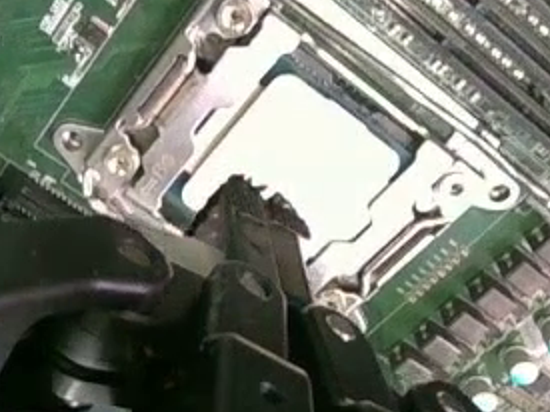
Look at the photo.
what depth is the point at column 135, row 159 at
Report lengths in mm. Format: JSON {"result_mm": 195}
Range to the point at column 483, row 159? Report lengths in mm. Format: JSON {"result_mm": 203}
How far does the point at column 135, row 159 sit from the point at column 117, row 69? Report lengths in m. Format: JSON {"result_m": 0.02}
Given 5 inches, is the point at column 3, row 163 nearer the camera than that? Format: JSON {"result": false}
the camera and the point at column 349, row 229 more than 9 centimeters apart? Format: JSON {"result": true}
